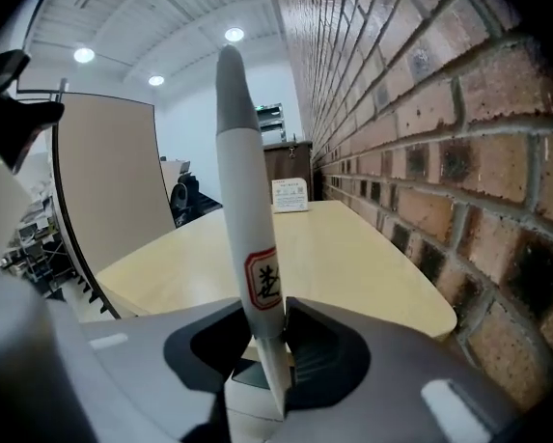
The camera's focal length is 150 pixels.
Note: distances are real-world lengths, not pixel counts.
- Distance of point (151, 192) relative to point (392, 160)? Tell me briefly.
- Around 158cm, point to point.
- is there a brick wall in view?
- Yes, there's a brick wall on the right side.
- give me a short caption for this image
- A gripper holds a white pen-like object with a grey end above a pale yellow table beside a brick wall.
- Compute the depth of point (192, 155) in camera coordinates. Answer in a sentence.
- I'd say 476cm.
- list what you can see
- white and grey marker, gripper, pale yellow table, brick wall, beige panel, small white sign, ceiling lights
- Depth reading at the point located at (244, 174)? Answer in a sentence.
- The point located at (244, 174) sits about 6cm away.
